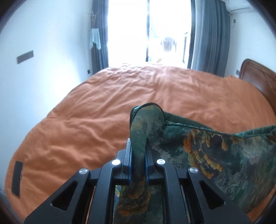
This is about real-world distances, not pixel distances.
- spatial distance the spot at <167, 108> to the spot at <150, 40>: 2.20 meters
- d(the spot at <115, 48>, the spot at <129, 52>): 0.37 meters
- camera depth of the spot at <150, 40>: 1.95 meters
- the spot at <120, 128> camera range: 0.36 meters
